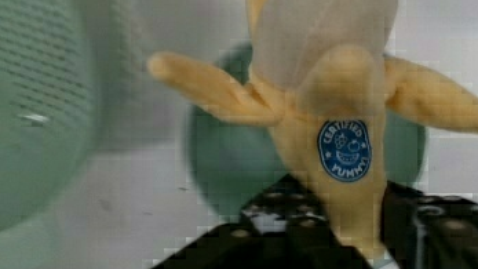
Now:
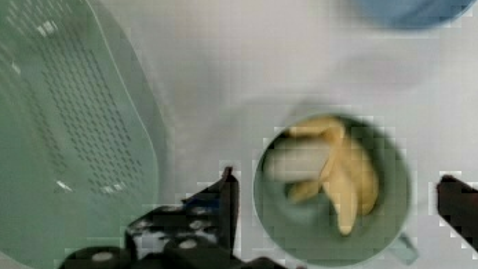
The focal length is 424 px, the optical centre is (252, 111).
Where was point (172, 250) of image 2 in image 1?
on the gripper
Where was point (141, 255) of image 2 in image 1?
on the gripper
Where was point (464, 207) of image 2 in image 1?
on the gripper
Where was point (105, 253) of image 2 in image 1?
on the gripper
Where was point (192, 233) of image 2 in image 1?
on the gripper
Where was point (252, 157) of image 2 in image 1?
hidden
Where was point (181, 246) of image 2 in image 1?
on the gripper
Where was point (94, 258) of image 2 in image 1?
on the gripper
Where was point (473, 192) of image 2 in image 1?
on the gripper
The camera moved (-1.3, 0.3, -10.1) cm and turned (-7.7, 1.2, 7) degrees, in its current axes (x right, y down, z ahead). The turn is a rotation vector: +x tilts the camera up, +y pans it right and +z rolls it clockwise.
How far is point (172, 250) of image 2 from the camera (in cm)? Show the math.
Match in image 1: it moves with the camera, so can't triangulate
Depth by eye ≈ 10.0 cm
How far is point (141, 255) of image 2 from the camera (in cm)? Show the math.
Match in image 1: it moves with the camera, so can't triangulate
Depth by eye ≈ 10.3 cm
